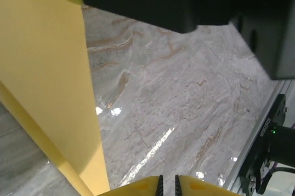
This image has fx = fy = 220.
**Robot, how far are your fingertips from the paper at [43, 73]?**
7.3 centimetres

